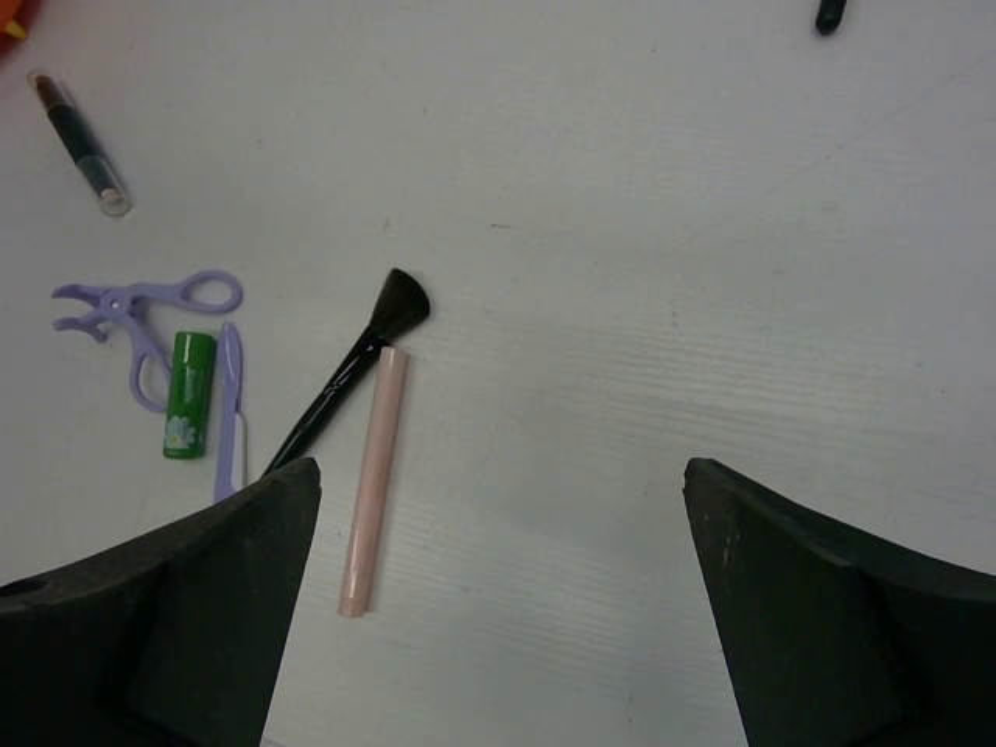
To move the green tube farther from the frame's centre, would a left or right pan of the camera help? Answer: right
Where would you grab the green tube, its left or right side, to pull it out toward the nearest side edge of the image? Answer: left
